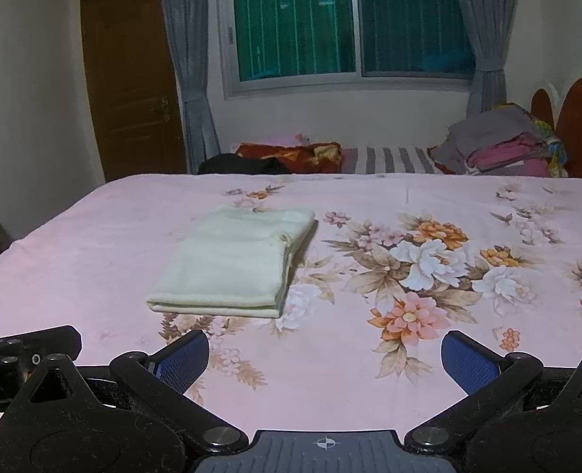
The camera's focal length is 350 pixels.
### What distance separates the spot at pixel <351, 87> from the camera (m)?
2.020 m.

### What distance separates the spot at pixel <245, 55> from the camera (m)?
2.087 m.

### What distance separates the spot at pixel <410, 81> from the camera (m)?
1.932 m.

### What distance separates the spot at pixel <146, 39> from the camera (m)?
2.042 m.

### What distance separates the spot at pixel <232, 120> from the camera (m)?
2.228 m.

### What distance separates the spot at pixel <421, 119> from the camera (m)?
1.995 m.

